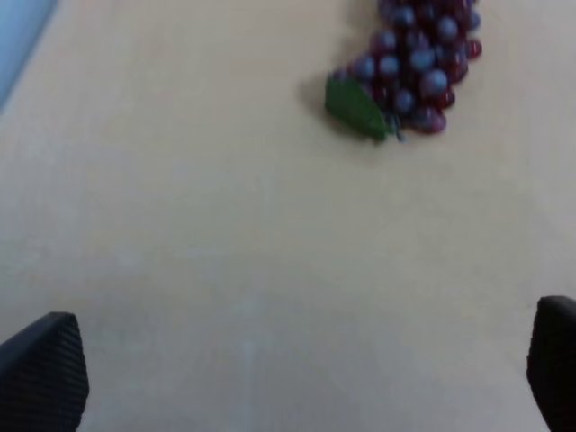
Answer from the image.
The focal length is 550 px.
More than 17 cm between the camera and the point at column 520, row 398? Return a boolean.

true

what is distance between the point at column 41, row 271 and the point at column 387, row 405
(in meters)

0.239 m

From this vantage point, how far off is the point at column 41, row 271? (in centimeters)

36.6 cm

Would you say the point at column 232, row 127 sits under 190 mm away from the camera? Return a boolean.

false

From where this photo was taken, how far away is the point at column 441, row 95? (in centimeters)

39.6 cm

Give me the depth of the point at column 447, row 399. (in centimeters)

34.1 cm

